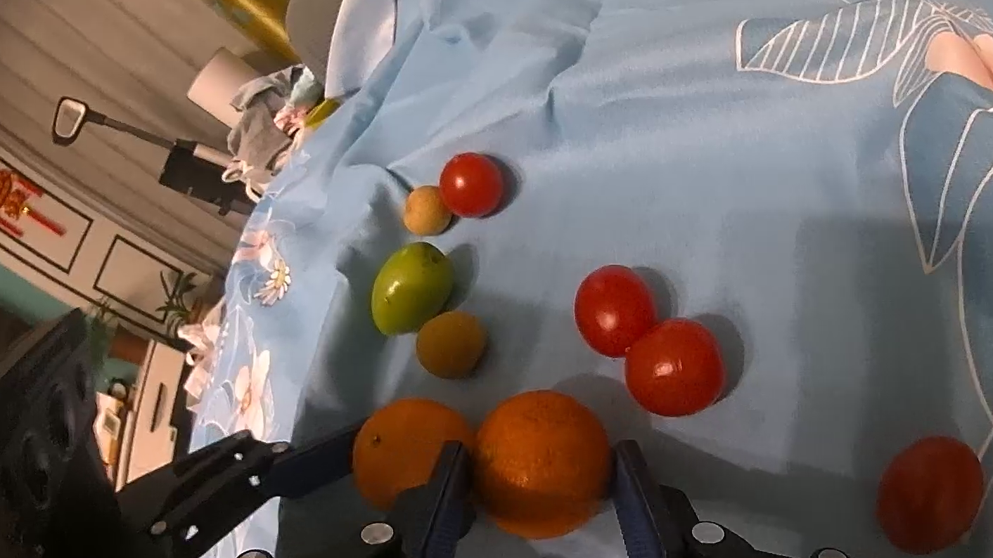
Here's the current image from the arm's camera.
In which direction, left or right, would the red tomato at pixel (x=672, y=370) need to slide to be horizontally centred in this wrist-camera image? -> left
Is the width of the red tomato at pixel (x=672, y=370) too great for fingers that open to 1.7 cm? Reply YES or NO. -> YES
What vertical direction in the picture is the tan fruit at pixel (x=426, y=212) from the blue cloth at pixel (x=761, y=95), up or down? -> down
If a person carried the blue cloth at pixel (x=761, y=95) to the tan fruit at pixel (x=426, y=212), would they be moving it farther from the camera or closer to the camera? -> farther
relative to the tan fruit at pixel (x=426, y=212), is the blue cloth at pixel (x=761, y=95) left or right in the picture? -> right
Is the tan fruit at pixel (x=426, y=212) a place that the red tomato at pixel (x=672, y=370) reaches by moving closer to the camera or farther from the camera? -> farther
